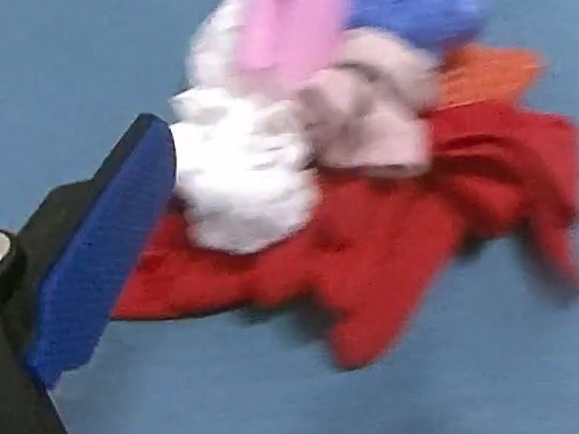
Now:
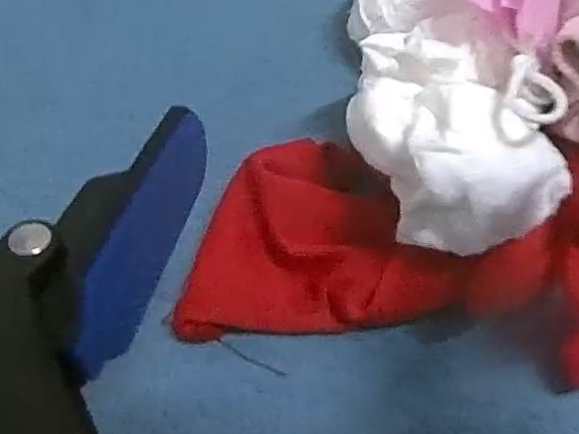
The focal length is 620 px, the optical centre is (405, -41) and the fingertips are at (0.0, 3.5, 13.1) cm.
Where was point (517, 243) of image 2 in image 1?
[282, 246]
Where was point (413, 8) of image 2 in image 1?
[223, 68]
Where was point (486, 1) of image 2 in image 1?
[260, 61]
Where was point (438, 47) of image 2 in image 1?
[222, 98]
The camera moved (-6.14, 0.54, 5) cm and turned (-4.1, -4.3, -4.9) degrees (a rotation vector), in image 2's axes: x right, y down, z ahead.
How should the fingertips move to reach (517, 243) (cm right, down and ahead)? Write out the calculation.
Same point in image 1: (282, 246)
Lens distortion: too large to triangulate
Depth ≈ 14.2 cm
Right of the camera ≈ 2.8 cm
Down from the camera ≈ 7.1 cm
Offset = (right, down, depth) − fingertips = (2.8, 7.1, 14.2) − (0.0, 3.5, 13.1) = (2.8, 3.6, 1.1) cm
Would the fingertips close on that exact spot? no
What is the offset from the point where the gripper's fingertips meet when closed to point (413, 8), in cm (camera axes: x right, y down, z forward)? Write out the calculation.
Same point in image 1: (223, 68)
Lens distortion: small
Without the rotation = (223, 68) rotated by (4.1, 4.3, 4.9) degrees = (267, 8)
Parallax in x = 267 − 413 = -146 px
Pixels from centre = 267 − 405 = -138 px
Depth = (focal length × move right − pixels from centre × move ahead) ÷ parallax = (620 × (-6.14) − (-138) × 5) ÷ (-146) = (-3806.8 − (-690)) ÷ (-146) = -3116.8 ÷ (-146) = 21.3 cm
Right of the camera = (x − centre x) × depth ÷ focal length = (413 − 405) × 21.3 ÷ 620 = 0.3 cm
Down from the camera = (y − centre y) × depth ÷ focal length = (8 − (-41)) × 21.3 ÷ 620 = 1.7 cm
Offset = (right, down, depth) − fingertips = (0.3, 1.7, 21.3) − (0.0, 3.5, 13.1) = (0.3, -1.8, 8.2) cm
Would the fingertips close on that exact spot? no
